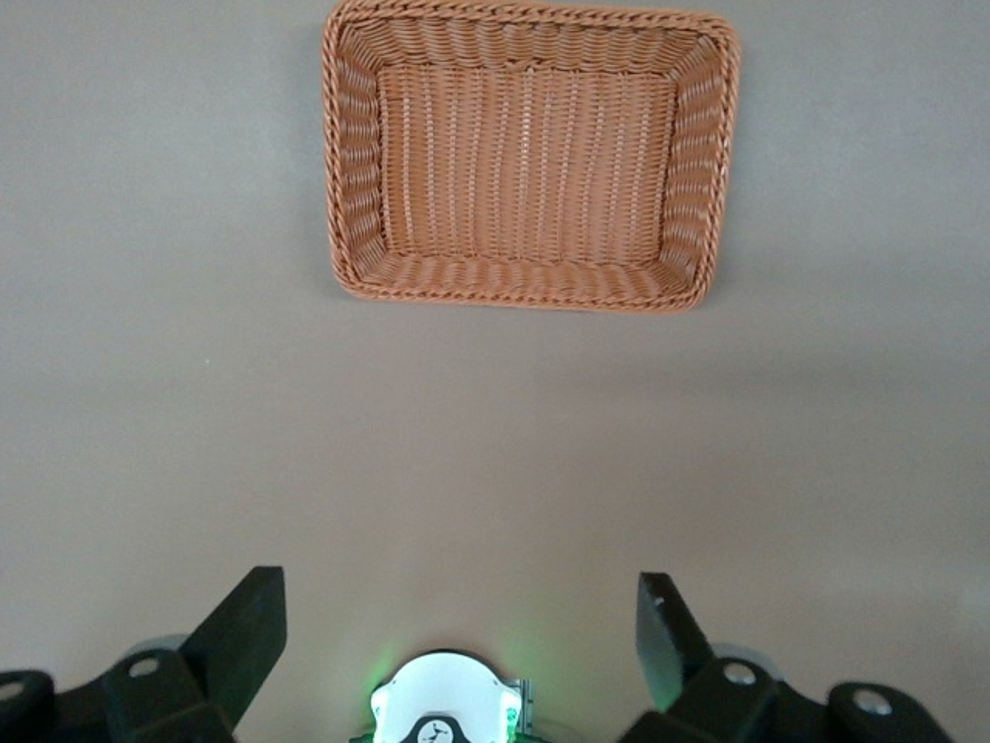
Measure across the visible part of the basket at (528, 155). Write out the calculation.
Actual size ≈ 34.1 cm
Edge pixels: (327, 144), (727, 165)
Size in the image = sqrt((727 - 327)^2 + (165 - 144)^2) = 401 px
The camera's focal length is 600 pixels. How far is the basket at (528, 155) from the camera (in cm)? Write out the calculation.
Distance = focal length * actual size / size in the image = 600 * 34.1 / 401 = 51.0 cm
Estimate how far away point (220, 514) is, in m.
0.680
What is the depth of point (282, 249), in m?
0.595
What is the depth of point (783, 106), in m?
0.553
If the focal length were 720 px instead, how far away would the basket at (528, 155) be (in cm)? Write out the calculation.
Distance = focal length * actual size / size in the image = 720 * 34.1 / 401 = 61.2 cm
